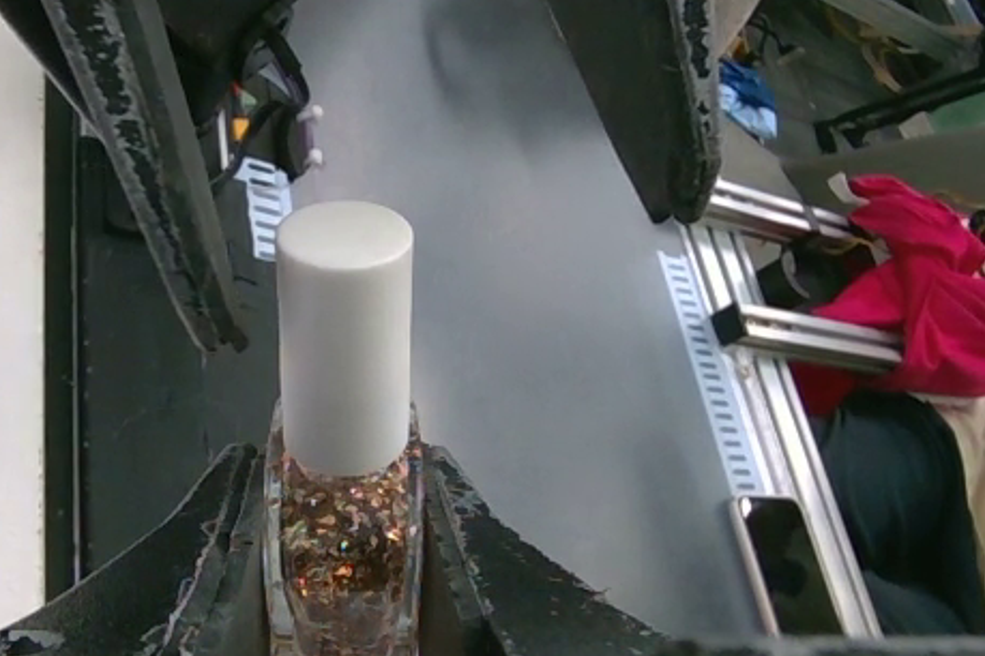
To pick up the white cap, how wide is it across? [centimeters]
1.5
From end to end, how long is the white cap? [centimeters]
3.4
How far does the small bottle lie from the point of view of this shot? [centimeters]
11.6
Depth reading at the white cap? [centimeters]
10.4
